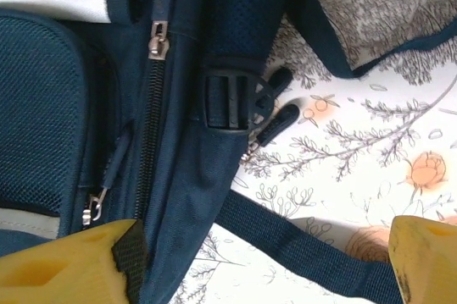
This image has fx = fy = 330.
1. Drag the navy strap at (346, 276) horizontally toward the nearest side edge of the frame. Which of its sides is at the back, right or left?
left
2. Which way does the navy strap at (346, 276) travel if it's shoved outward, away from the photo's middle, right or left?
right
